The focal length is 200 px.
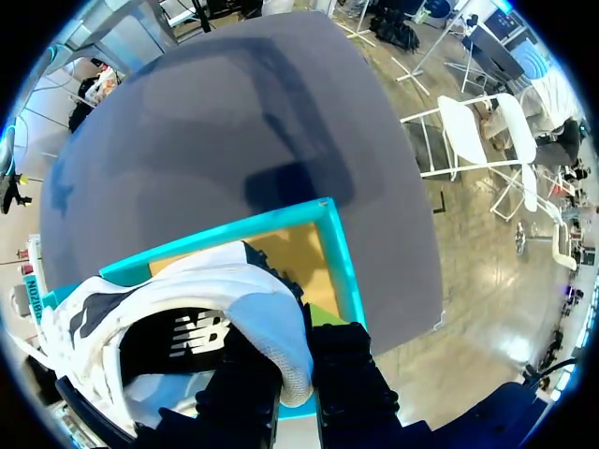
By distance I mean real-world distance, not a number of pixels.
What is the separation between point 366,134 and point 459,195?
4.453 ft

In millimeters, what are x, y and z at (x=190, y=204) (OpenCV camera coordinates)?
(-203, -47, 334)

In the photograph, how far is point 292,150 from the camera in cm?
33.7

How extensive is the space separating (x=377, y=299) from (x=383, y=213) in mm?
163

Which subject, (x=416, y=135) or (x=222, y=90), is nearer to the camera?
(x=222, y=90)

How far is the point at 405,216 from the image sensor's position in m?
0.340

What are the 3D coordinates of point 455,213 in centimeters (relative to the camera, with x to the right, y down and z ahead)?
(117.2, -11.5, 112.9)

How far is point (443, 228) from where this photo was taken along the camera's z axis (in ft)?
3.702

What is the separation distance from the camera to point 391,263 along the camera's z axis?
13.38 inches

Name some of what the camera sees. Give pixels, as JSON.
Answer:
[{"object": "white shoe", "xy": [186, 319]}]

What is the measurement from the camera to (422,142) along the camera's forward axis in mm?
1118

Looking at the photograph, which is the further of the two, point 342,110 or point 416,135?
point 416,135

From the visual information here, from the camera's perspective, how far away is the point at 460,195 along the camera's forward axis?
112.9 centimetres

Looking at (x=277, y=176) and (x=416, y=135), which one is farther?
(x=416, y=135)

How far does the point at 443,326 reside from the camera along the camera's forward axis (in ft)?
3.723

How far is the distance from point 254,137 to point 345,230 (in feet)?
0.783

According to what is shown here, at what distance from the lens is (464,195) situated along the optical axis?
1130 mm

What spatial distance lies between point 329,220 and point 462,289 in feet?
5.525
